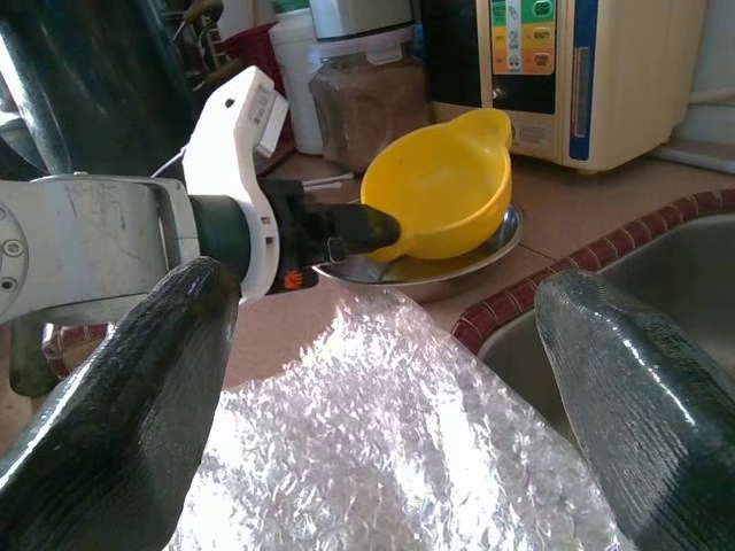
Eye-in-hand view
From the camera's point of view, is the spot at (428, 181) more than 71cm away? No.
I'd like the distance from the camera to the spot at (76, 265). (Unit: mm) 161mm.
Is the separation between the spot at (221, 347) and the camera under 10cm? Yes.
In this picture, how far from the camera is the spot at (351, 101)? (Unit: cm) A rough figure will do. 49cm.
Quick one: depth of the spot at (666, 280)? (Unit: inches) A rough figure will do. 14in.
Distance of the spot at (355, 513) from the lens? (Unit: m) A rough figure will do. 0.17m.
